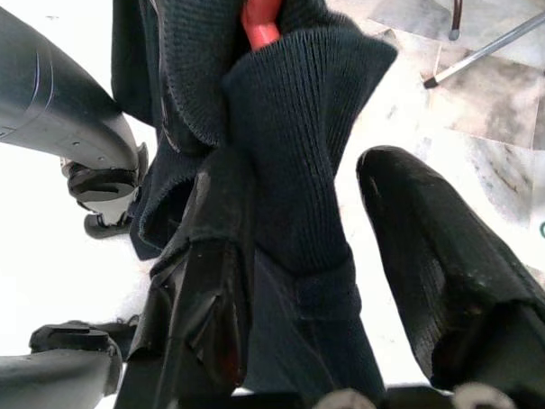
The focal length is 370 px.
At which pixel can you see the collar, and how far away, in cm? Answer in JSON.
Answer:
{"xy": [295, 141], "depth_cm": 8.1}

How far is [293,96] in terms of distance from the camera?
0.251 ft

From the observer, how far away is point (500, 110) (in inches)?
38.34

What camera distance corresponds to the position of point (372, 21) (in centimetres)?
100.4

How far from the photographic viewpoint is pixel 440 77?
930 mm

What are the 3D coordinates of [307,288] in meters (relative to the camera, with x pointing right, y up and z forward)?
(0.010, -0.023, 0.098)

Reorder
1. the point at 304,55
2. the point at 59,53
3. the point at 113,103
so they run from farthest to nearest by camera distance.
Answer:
the point at 113,103, the point at 59,53, the point at 304,55

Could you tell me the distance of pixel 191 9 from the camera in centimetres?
7.8

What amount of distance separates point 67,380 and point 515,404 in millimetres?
355

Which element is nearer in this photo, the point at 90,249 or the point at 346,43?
the point at 346,43

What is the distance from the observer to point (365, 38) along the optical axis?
0.249 ft

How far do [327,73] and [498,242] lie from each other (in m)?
0.05

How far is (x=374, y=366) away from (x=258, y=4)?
10.8cm

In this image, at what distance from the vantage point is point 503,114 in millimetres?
971

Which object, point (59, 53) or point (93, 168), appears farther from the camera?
point (93, 168)

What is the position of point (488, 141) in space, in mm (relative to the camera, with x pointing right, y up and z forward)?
(571, 165, 941)

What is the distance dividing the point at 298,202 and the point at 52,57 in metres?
0.28

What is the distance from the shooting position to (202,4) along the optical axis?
3.08 inches
